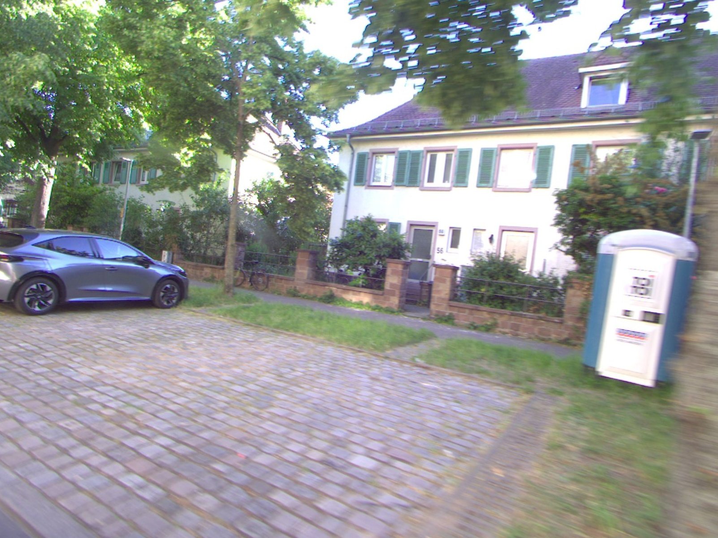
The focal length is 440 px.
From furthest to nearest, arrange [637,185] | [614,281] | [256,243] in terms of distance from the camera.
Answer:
[256,243]
[614,281]
[637,185]

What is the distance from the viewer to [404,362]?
7.01 metres

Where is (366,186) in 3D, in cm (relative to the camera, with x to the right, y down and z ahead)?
(30, -326, 1831)

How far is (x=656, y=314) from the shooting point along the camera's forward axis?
20.8ft

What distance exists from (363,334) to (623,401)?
421cm

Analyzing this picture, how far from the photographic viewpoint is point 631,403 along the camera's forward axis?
5792mm

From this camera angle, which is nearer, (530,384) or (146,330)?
(530,384)

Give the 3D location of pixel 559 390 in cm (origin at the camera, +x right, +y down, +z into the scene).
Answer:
(276, 161, 609)

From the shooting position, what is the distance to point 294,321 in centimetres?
917

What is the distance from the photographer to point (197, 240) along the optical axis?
747 inches

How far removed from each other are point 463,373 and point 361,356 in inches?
64.3

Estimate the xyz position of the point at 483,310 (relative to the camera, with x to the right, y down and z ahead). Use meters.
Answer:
(3.25, 1.04, 11.55)

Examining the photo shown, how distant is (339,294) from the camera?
13.9 metres

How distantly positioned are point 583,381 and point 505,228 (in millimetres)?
9356

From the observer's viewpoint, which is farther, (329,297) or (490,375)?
(329,297)

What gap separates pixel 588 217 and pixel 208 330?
8.54m

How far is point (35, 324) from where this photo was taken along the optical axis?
678 cm

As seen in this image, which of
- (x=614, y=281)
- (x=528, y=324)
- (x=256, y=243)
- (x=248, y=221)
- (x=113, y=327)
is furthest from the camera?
(x=248, y=221)

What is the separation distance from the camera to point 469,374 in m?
6.70

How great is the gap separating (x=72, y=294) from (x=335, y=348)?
4.81m

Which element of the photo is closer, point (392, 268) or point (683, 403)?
point (683, 403)

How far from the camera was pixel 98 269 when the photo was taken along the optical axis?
8.22 m

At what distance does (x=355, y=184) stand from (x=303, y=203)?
6.89 meters
